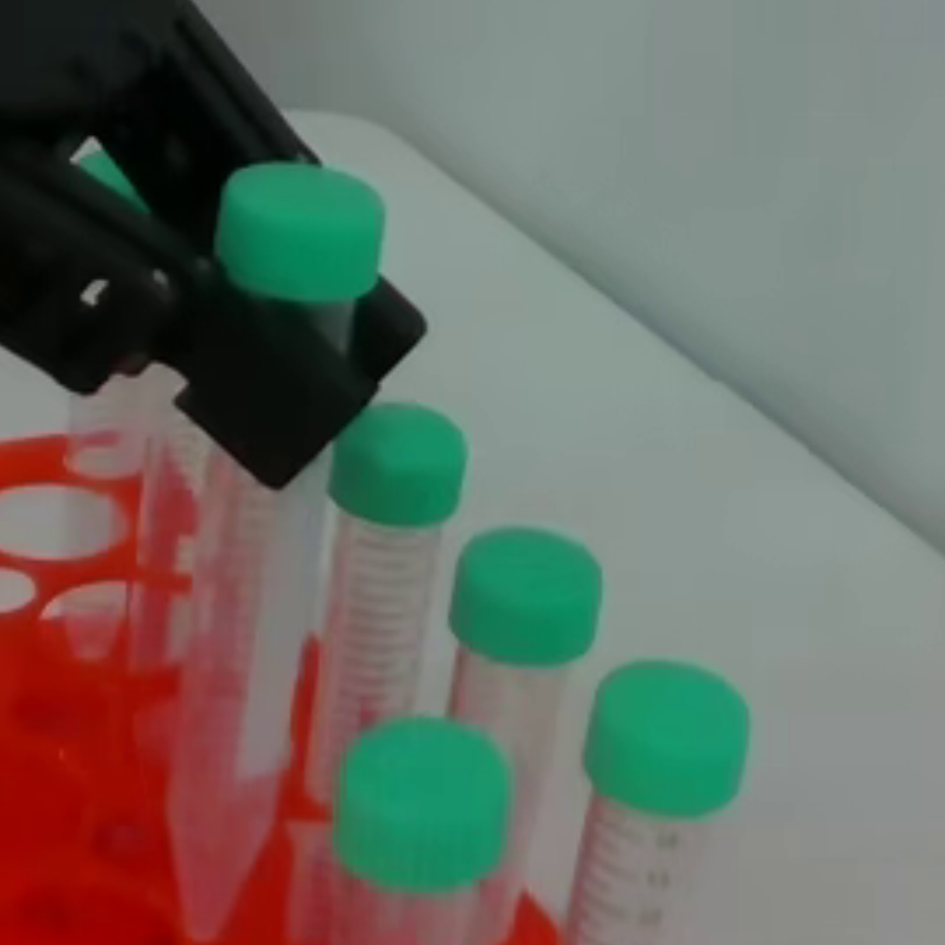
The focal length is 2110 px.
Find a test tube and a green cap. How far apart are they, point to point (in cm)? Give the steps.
Test tube: pixel (666, 747), depth ≈ 28.5 cm
Green cap: pixel (425, 782), depth ≈ 25.8 cm
Gap in the image plane ≈ 3.0 cm
Depth gap = 28.5 - 25.8 = 2.7 cm
Total distance = √(gap in the image plane² + depth gap²) = √(3.0² + 2.7²) = 4.0 cm
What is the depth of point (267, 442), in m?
0.28
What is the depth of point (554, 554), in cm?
30.1
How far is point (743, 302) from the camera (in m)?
0.60
